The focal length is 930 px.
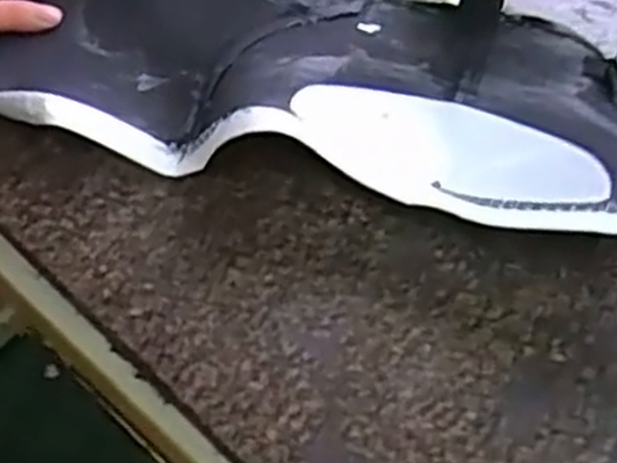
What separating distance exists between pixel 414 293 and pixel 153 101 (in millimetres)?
157

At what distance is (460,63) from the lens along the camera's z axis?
0.460 meters

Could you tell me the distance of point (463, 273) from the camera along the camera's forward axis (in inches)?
16.31

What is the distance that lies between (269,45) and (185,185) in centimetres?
8.4

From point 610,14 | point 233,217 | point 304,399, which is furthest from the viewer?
point 610,14

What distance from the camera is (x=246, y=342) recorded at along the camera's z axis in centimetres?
39.0

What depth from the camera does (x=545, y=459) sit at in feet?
1.232

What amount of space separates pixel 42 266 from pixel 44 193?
36mm

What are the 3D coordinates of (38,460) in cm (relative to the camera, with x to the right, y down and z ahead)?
(-33.2, 28.0, 115.1)

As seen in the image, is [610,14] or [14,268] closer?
[14,268]

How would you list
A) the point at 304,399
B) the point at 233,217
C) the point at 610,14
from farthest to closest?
1. the point at 610,14
2. the point at 233,217
3. the point at 304,399

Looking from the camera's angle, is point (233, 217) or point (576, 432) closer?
point (576, 432)

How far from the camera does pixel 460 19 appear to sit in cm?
46.4

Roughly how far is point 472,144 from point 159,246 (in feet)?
0.497

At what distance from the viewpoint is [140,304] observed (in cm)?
39.5

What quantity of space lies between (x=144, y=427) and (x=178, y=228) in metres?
0.086

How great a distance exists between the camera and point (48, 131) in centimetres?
43.3

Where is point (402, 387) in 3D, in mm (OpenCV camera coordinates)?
(37, 62, 386)

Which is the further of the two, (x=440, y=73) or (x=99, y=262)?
(x=440, y=73)

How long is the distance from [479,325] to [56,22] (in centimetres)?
25.6

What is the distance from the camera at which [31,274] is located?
0.422 metres

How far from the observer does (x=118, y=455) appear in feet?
3.801

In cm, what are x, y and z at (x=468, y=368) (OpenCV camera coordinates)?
(6.5, 5.6, 39.3)
